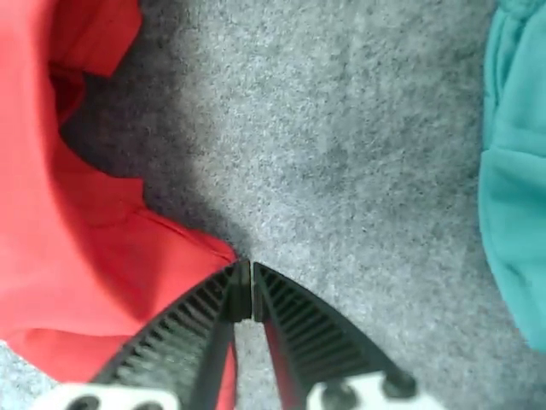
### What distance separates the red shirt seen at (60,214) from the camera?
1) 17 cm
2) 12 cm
2

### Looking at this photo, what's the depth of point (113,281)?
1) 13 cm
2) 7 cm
1

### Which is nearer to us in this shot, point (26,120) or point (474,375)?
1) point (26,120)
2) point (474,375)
1

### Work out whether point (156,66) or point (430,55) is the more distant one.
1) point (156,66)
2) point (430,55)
1

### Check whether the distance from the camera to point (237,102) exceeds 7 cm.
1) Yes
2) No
1

